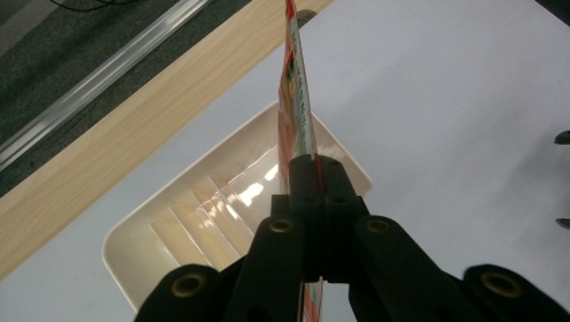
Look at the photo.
How much farther than the surface at column 340, row 185 is the surface at column 186, row 157 from the camera? (in metres) Answer in JSON.
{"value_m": 0.275}
quick q: the surface at column 239, row 215 under 0.81 m from the cam? Answer in JSON.
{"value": true}
How much farther off is the tray near column 133, row 235 than the surface at column 313, row 197? (in metres) Answer in JSON.
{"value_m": 0.205}
Depth to the surface at column 206, row 172, please. (in metres) Answer in JSON.
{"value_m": 0.297}
Is the surface at column 66, row 26 in excess of 1.6 m from the lens? Answer in JSON.
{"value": false}
